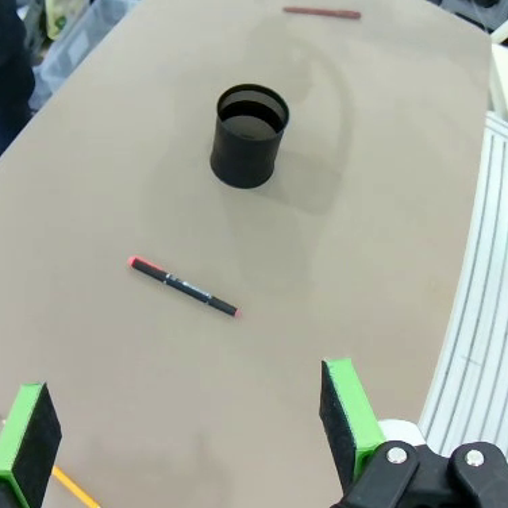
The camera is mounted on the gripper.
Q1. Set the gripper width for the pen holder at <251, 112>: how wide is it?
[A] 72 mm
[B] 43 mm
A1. A

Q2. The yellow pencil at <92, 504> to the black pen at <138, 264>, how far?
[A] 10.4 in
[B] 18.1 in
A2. A

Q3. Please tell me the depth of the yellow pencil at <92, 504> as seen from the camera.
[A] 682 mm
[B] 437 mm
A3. B

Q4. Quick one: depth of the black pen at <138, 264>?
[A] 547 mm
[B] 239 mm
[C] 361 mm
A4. A

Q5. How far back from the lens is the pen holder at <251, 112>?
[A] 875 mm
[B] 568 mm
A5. B

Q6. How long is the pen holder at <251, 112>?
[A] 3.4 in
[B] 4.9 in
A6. B

